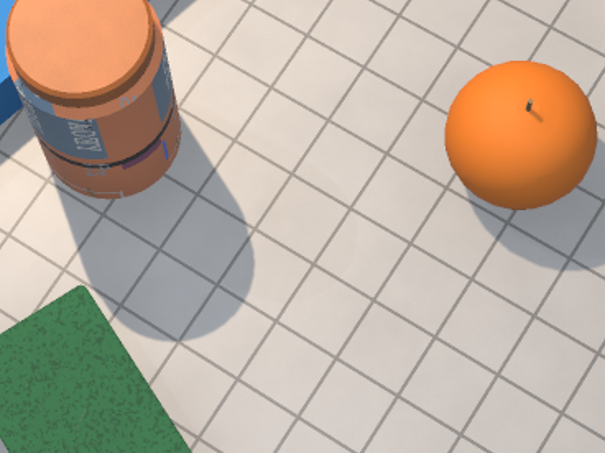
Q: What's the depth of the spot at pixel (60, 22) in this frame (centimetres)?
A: 77.4 cm
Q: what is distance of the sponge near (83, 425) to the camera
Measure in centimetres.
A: 81.9 cm
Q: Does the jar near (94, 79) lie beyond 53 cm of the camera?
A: yes
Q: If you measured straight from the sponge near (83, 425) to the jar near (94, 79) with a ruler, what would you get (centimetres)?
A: 17.2 cm
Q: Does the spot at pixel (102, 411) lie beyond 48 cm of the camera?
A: yes
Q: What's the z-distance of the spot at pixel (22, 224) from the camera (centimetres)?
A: 88.7 cm
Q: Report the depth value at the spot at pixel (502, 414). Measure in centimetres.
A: 85.3 cm
